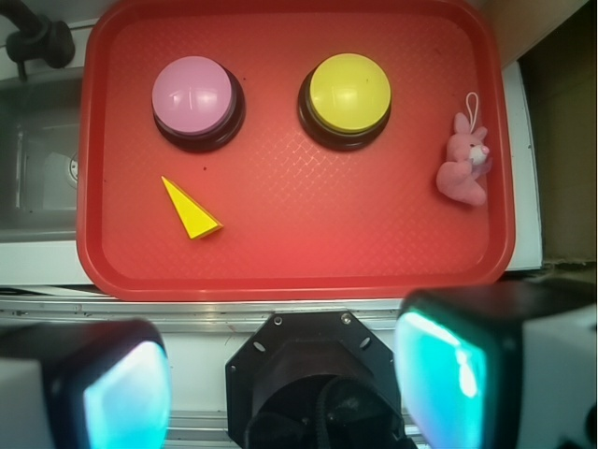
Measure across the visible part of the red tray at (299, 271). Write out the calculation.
Actual size ≈ 41.8 cm
Opposite edges: (79, 151), (508, 151)
Apparent size = 508 - 79 = 429 px
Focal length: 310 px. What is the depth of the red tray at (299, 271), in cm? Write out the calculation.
Distance from the camera = focal length · actual size / apparent size = 310 · 41.8 / 429 = 30.2 cm
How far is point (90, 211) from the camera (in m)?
0.288
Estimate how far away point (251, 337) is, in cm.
27.9
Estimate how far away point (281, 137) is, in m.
0.304
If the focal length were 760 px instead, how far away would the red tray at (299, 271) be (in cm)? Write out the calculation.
Distance from the camera = focal length · actual size / apparent size = 760 · 41.8 / 429 = 74.1 cm
